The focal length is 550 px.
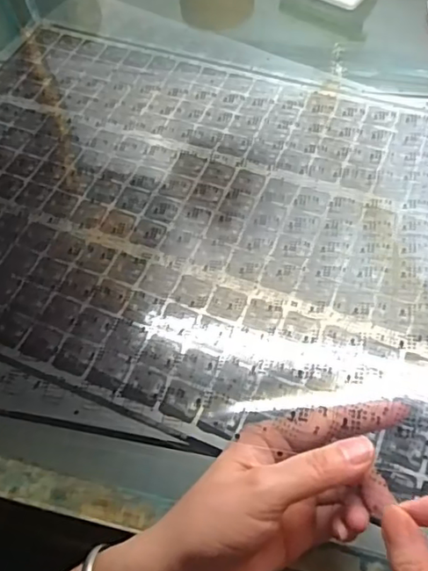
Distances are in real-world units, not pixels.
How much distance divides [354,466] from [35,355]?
22.5cm

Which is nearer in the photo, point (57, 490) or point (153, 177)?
point (57, 490)

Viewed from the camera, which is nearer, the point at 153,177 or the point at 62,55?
the point at 153,177

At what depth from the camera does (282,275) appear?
1.292 ft

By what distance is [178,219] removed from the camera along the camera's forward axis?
1.437 ft

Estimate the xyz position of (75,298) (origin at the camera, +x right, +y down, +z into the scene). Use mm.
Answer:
(-103, 8, 406)

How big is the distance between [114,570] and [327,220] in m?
0.27

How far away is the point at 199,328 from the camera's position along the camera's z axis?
1.261ft

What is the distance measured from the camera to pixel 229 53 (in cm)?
54.8

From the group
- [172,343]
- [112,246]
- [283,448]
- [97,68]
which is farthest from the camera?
[97,68]

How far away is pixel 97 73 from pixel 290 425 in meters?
0.41

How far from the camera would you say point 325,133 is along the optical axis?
1.564 ft

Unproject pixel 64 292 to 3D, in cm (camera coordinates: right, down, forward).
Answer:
(-11.2, 0.5, 41.0)

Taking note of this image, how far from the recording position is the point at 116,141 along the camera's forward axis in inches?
19.07

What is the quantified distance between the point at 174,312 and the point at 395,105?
0.28m

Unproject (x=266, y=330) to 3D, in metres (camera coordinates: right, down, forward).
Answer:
(0.036, 0.030, 0.384)

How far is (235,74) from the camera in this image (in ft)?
1.72

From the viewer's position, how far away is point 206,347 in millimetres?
378

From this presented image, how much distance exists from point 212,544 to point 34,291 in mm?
231

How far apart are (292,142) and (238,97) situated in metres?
0.08

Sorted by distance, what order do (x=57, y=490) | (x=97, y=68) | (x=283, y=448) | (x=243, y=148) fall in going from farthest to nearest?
(x=97, y=68) → (x=243, y=148) → (x=57, y=490) → (x=283, y=448)

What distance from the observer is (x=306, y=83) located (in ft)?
1.68

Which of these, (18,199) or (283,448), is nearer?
(283,448)
